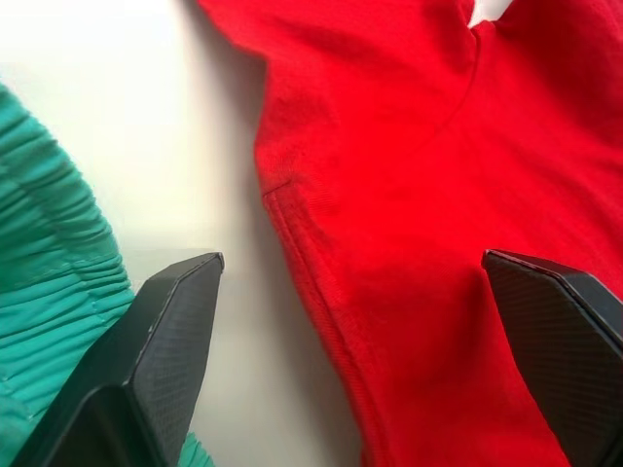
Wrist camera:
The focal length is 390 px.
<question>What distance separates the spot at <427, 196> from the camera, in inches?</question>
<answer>Roughly 4.5 inches</answer>
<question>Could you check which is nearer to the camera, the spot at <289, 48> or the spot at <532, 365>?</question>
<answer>The spot at <532, 365></answer>
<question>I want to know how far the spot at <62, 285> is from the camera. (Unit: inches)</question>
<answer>Roughly 3.1 inches</answer>
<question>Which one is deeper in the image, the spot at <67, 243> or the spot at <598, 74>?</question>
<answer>The spot at <598, 74></answer>
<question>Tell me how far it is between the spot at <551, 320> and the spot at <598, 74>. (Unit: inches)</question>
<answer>Roughly 4.9 inches</answer>
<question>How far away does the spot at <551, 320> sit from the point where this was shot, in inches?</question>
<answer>Roughly 2.8 inches</answer>
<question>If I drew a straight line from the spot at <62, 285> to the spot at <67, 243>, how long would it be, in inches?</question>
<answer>Roughly 0.4 inches</answer>
